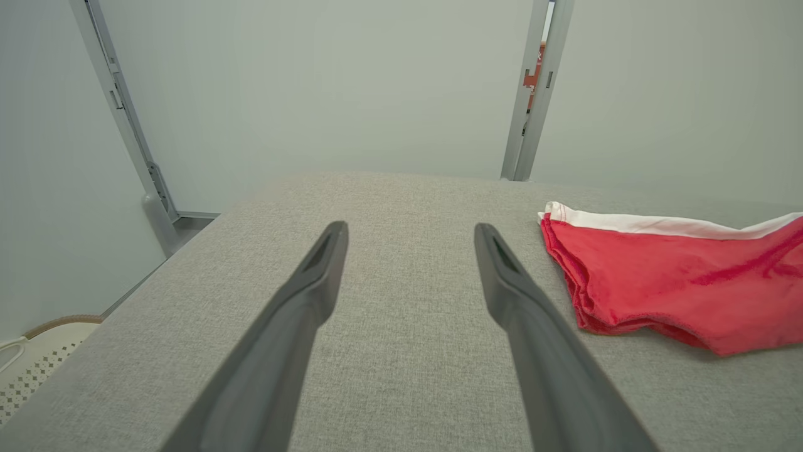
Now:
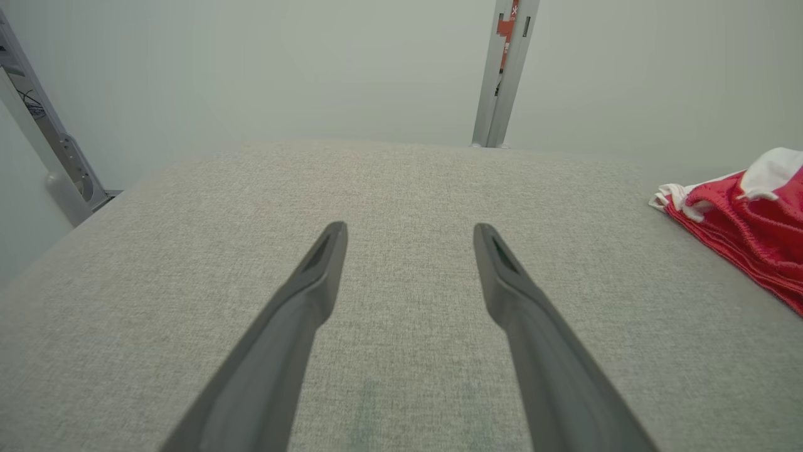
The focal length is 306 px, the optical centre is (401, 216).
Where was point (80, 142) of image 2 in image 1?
[163, 170]
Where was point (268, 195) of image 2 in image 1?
[349, 213]
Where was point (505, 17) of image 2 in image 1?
[531, 72]
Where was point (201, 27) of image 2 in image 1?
[277, 80]
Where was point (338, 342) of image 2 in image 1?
[417, 310]
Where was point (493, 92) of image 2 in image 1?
[520, 134]
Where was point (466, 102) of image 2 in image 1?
[496, 142]
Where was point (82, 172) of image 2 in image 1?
[160, 195]
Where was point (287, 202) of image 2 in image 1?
[364, 218]
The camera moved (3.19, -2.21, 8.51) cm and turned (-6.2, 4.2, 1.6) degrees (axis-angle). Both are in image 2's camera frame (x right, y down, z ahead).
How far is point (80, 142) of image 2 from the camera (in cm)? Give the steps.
Same point in image 1: (163, 170)
Lens distortion: too large to triangulate
Estimated depth ≈ 71.6 cm
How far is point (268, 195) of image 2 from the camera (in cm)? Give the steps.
Same point in image 1: (349, 213)
Lens distortion: small
With the camera's turn undone = (349, 213) rotated by (6.2, -4.2, -1.6) degrees = (325, 181)
Parallax in x = 325 - 268 = 57 px
Pixels from centre = 325 - 401 = -76 px
Depth = (focal length * move right - pixels from centre * move ahead) / parallax = (306 * 3.19 - (-76) * 8.51) / 57 = (976.14 - (-646.76)) / 57 = 1622.9 / 57 = 28.5 cm
